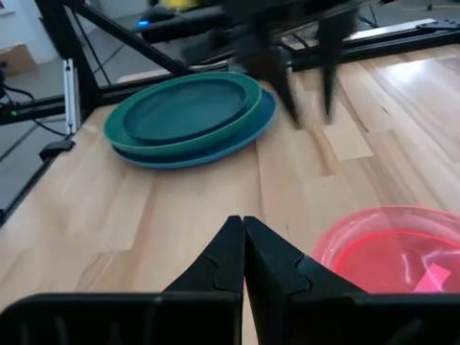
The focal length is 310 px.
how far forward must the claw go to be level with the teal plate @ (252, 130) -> 0.319 m
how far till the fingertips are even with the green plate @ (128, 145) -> 0.315 m
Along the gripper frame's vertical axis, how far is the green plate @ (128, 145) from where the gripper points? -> 0.057 m down
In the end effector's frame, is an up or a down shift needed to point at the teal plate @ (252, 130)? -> down
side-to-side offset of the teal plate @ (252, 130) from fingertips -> 0.037 m to the right
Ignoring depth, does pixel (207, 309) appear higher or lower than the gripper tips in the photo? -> lower
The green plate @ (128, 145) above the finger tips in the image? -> yes
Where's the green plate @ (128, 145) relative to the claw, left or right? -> left
